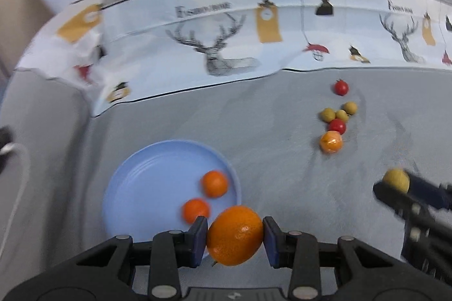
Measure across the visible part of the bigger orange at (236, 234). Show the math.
Real size ~ 3.7 cm
Opposite edges: (216, 261), (254, 211)
Size in the image = sqrt((254 - 216)**2 + (261 - 211)**2) = 63 px
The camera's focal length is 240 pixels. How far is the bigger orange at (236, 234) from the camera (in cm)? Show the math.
Distance from the camera = focal length * real size / size in the image = 240 * 3.7 / 63 = 14.1 cm
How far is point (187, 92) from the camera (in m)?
0.468
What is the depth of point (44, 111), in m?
0.283
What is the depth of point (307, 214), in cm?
32.5
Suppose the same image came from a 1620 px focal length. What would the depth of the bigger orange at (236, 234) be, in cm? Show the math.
Distance from the camera = focal length * real size / size in the image = 1620 * 3.7 / 63 = 95.1 cm
